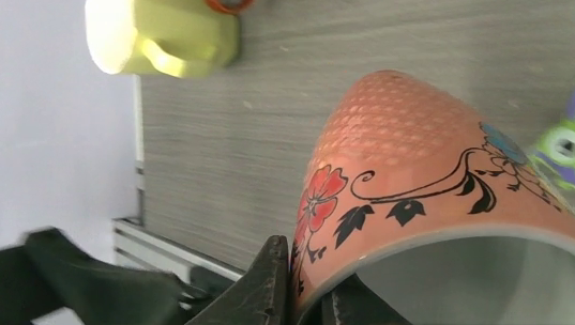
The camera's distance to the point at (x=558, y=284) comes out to 11.8 cm.
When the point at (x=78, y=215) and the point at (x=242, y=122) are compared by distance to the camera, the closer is the point at (x=242, y=122).
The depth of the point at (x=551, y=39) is 25.3 cm.
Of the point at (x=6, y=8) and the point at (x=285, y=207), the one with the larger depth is the point at (x=6, y=8).
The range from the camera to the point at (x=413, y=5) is 31.5 cm.
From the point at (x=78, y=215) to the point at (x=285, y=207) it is 37.6 cm.
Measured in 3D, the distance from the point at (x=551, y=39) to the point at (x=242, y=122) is 28.3 cm.
